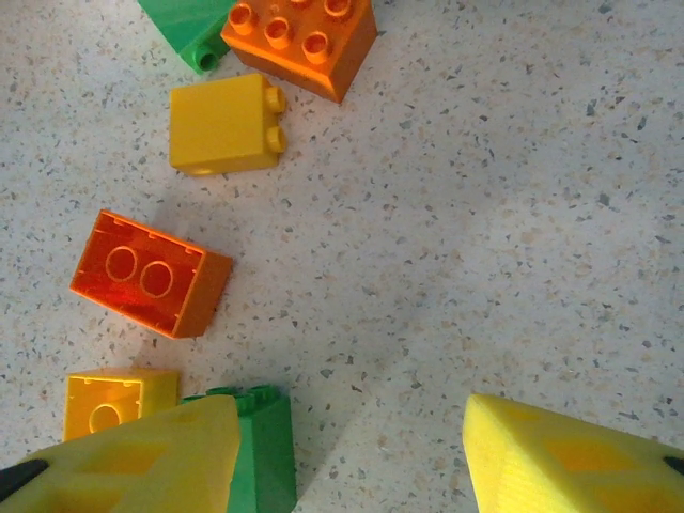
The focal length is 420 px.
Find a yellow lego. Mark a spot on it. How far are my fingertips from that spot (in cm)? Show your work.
Where the fingertips would meet: at (349, 416), depth ≈ 9.3 cm
Yellow lego: at (226, 127), depth ≈ 15.4 cm
Forward = object depth − fingertip depth = 15.4 − 9.3 = 6.1 cm
Right of the fingertips ≈ -4.5 cm
Down from the fingertips ≈ -8.4 cm
Distance = √(forward² + right² + down²) = √(6.1² + (-4.5)² + (-8.4)²) = 11.3 cm
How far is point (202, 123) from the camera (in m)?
0.156
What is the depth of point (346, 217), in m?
0.155
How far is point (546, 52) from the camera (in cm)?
14.6
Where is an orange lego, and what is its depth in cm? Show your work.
Location: (151, 276)
Opposite edges: (84, 251), (216, 304)
Span in the image = √((216 − 84)² + (304 − 251)²) = 142 px
Actual span ≈ 5.1 cm
Distance from the camera = focal length × actual span / span in the image = 420 × 5.1 / 142 = 15.1 cm
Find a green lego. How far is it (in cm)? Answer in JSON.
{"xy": [268, 450], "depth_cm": 13.0}
